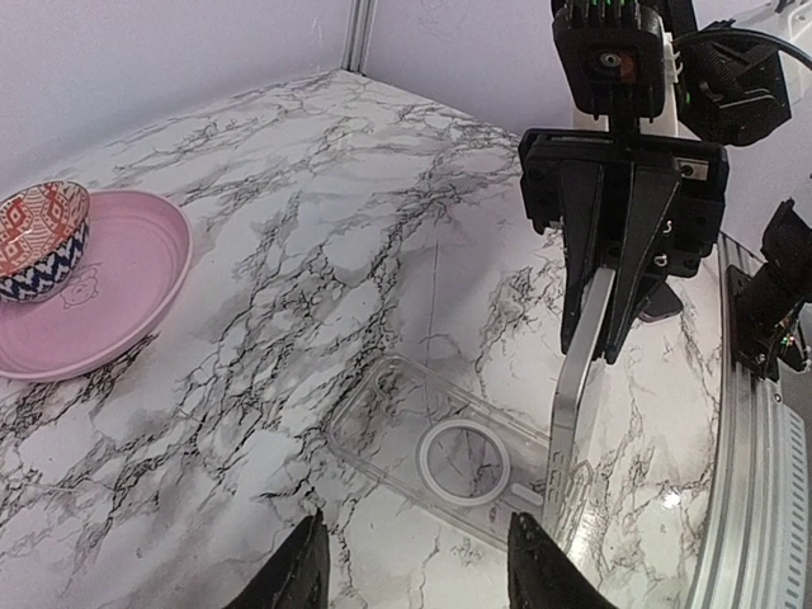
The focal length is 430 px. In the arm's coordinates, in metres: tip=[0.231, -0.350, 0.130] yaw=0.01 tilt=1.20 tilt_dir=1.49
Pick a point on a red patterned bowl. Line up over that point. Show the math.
Red patterned bowl: pixel (43, 221)
Spot straight below the gripper: (368, 590)
Offset right in the image ≈ -0.296 m
Offset up in the image ≈ 0.210 m
Image right, in the arm's axes = (cos(yaw), sin(yaw)) = (cos(0.01), sin(0.01)) = (1.000, 0.010)
Image up, in the arm's axes = (-sin(yaw), cos(yaw)) = (-0.010, 1.000)
Move = offset right · image right + offset up · image up = -0.296 · (1.000, 0.010) + 0.210 · (-0.010, 1.000) = (-0.298, 0.207) m
Target = tip + move = (0.231, -0.350) + (-0.298, 0.207) = (-0.067, -0.143) m
Length of the move = √((-0.298)² + 0.207²) = 0.363 m
Lined up before the move (within 0.02 m)? 0.363 ≥ 0.02, so no
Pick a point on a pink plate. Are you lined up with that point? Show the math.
Pink plate: pixel (122, 288)
Spot straight below the gripper: (368, 590)
Offset right in the image ≈ -0.197 m
Offset up in the image ≈ 0.173 m
Image right, in the arm's axes = (cos(yaw), sin(yaw)) = (cos(0.01), sin(0.01)) = (1.000, 0.010)
Image up, in the arm's axes = (-sin(yaw), cos(yaw)) = (-0.010, 1.000)
Move = offset right · image right + offset up · image up = -0.197 · (1.000, 0.010) + 0.173 · (-0.010, 1.000) = (-0.199, 0.171) m
Target = tip + move = (0.231, -0.350) + (-0.199, 0.171) = (0.032, -0.179) m
Length of the move = √((-0.199)² + 0.171²) = 0.262 m
Lined up (within 0.02 m)? 0.262 ≥ 0.02, so no
